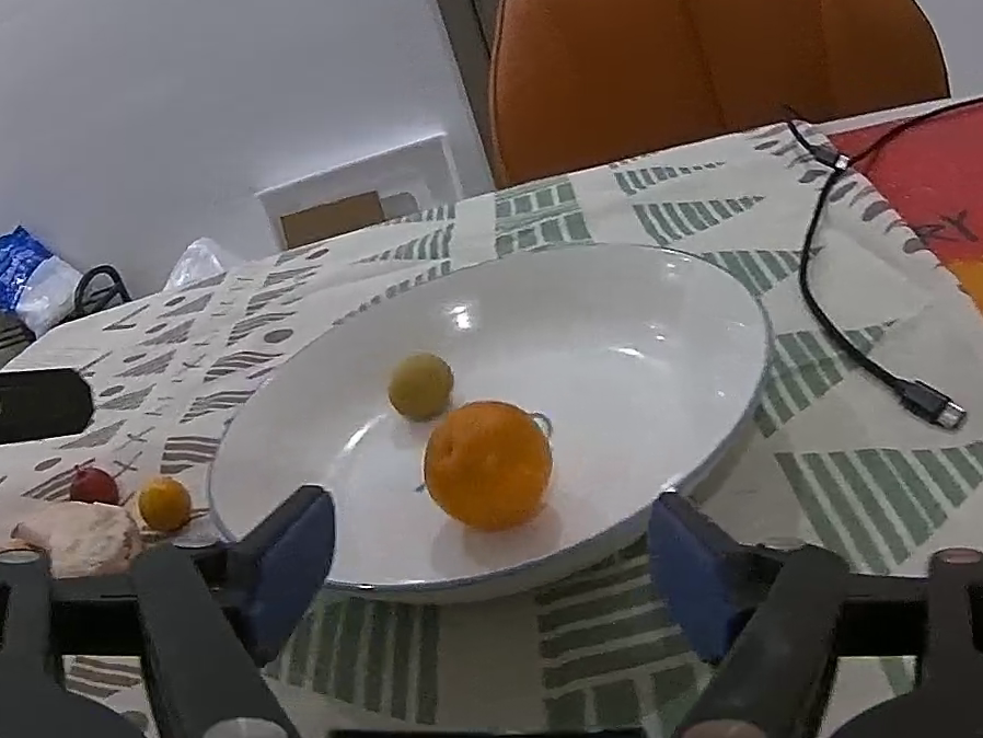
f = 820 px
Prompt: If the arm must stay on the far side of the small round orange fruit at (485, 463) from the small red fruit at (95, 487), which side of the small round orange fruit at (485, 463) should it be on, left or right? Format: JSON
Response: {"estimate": "right"}

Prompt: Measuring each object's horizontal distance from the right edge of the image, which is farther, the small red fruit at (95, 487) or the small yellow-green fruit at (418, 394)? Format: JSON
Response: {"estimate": "the small red fruit"}

